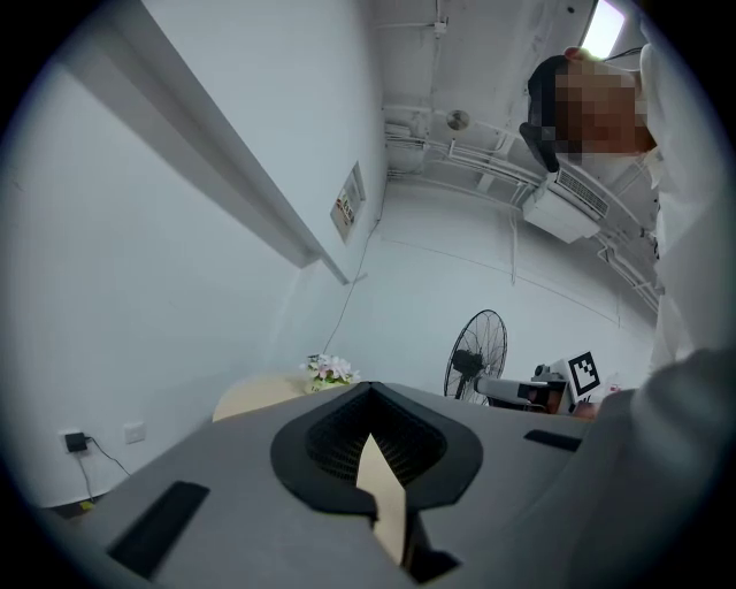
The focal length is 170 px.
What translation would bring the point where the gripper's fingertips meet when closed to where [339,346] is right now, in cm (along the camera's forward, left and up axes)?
(165.6, 31.6, -50.5)

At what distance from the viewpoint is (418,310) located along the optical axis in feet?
5.800

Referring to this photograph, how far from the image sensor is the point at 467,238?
189.2 centimetres

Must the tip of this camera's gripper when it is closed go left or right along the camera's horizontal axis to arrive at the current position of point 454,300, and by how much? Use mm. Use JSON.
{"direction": "right", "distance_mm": 912}

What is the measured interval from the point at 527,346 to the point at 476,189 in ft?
6.857

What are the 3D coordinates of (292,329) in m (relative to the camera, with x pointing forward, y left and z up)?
(1.103, 0.516, -0.242)

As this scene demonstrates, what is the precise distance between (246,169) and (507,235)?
2.646m

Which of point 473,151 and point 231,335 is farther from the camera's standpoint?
point 473,151

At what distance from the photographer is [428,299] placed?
1781 mm

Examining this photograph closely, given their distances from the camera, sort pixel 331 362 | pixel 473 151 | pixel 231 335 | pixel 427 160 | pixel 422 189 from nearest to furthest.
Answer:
pixel 331 362
pixel 231 335
pixel 473 151
pixel 427 160
pixel 422 189

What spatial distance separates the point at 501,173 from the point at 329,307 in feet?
8.258

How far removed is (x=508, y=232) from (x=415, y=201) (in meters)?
1.307

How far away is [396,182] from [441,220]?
33.30 inches

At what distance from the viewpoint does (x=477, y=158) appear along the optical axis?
1495mm

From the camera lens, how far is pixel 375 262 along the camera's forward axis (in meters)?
1.949

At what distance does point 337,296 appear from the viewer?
1754 mm

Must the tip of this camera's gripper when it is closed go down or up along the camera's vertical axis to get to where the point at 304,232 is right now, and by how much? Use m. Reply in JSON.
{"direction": "up", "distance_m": 0.413}

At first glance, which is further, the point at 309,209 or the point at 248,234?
the point at 309,209

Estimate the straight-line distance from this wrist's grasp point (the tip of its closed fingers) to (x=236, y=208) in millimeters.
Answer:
838

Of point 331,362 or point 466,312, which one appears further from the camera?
point 466,312

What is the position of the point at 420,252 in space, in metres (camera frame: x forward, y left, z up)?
(1.922, -0.591, 0.479)

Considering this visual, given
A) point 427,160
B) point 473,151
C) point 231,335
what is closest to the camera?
point 231,335

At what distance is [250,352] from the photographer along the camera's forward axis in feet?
2.845

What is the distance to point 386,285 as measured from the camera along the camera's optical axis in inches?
73.70

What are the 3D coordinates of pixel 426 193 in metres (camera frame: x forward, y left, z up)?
(2.088, -0.770, 1.356)

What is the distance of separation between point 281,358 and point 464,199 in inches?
107.27

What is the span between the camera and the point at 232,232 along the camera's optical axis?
0.602 m
